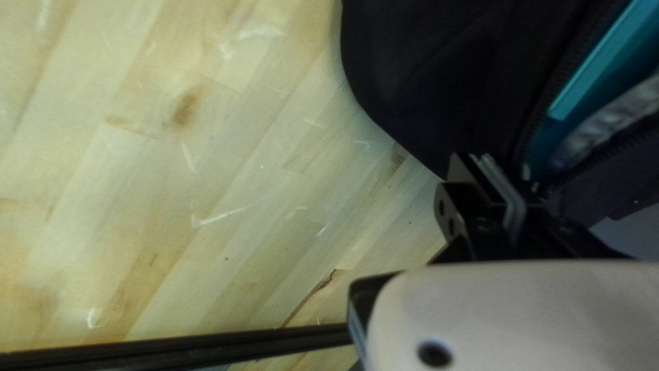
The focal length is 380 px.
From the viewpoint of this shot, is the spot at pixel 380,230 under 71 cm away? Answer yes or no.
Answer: yes
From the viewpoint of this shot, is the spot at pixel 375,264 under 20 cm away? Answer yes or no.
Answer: no
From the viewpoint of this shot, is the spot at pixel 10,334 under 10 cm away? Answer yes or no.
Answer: no
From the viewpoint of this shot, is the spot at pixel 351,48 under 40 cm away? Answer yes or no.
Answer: yes
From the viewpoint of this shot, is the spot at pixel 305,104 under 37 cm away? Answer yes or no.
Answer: yes
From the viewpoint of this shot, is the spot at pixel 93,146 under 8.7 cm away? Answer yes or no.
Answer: no
